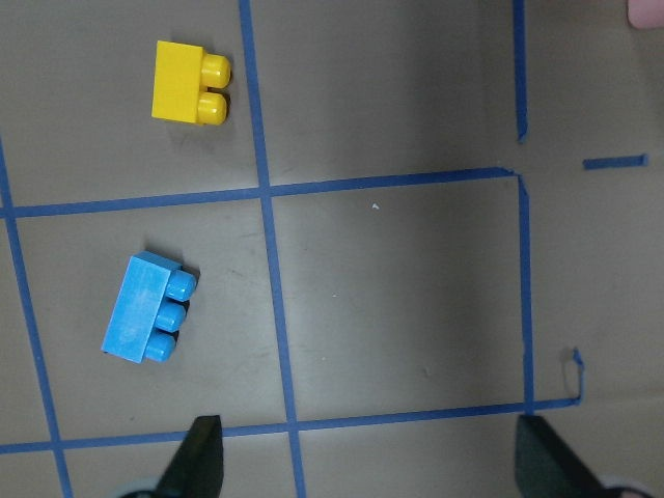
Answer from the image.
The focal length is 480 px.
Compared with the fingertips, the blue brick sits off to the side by 18 centimetres to the left.
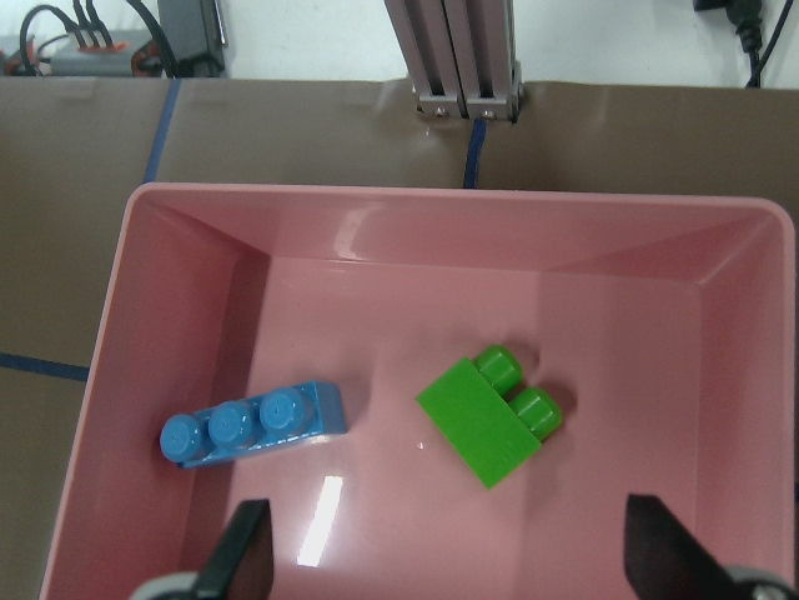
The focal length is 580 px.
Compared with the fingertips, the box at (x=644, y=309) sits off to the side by 13 centimetres to the right.
